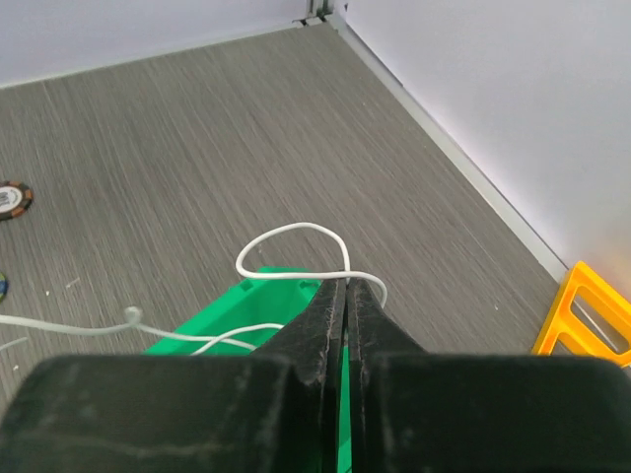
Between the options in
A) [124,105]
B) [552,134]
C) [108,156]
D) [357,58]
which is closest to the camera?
[552,134]

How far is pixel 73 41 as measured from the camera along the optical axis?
1.690 feet

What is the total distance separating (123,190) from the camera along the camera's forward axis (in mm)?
396

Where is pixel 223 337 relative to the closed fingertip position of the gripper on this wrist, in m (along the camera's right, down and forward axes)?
(-0.067, 0.046, 0.122)

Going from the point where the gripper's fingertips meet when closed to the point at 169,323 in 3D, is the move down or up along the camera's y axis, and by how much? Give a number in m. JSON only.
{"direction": "down", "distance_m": 0.049}

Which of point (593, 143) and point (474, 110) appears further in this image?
point (474, 110)

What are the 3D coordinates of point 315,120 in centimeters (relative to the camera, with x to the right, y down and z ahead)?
(0.2, -12.6, 46.5)

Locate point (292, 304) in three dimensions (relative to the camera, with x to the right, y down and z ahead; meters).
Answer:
(-0.016, 0.050, 0.316)

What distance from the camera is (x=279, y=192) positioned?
1.340 ft

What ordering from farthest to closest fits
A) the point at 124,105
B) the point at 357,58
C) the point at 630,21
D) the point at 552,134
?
the point at 357,58 → the point at 124,105 → the point at 552,134 → the point at 630,21

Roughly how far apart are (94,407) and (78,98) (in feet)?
1.64

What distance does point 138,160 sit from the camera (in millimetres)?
416

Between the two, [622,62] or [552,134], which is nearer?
[622,62]

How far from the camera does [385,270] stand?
1.221ft

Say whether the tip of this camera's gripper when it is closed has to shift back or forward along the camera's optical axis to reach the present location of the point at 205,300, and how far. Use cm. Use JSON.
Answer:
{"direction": "forward", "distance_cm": 19.7}

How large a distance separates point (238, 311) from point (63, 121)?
11.78 inches

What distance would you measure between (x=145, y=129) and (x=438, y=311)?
0.33m

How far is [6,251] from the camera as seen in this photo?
0.36 meters

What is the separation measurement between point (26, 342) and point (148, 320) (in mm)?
81

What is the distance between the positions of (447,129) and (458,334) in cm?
24.7

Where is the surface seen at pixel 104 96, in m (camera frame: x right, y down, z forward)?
(-0.216, -0.145, 0.458)

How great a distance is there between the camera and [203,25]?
0.57 meters

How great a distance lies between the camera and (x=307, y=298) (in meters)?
0.31

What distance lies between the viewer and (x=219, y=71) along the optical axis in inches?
19.45

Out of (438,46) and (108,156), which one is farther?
(438,46)

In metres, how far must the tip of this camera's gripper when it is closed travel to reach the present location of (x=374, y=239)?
0.24

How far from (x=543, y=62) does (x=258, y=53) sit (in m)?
0.32
